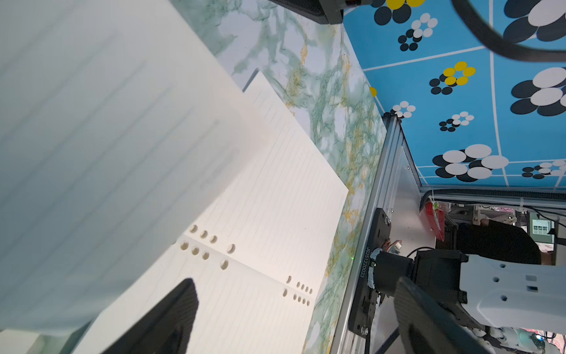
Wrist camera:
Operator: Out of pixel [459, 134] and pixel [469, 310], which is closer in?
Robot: Pixel [469, 310] is the nearer one.
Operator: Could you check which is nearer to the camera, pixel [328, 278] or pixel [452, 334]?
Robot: The nearer one is pixel [452, 334].
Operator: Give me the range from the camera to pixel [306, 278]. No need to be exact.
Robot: Approximately 26 cm.
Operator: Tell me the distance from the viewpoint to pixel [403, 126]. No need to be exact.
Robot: 52 cm, roughly.
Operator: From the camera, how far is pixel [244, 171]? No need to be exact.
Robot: Its depth is about 20 cm.
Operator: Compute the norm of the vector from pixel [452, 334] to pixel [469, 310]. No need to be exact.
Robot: Estimated: 27 cm.
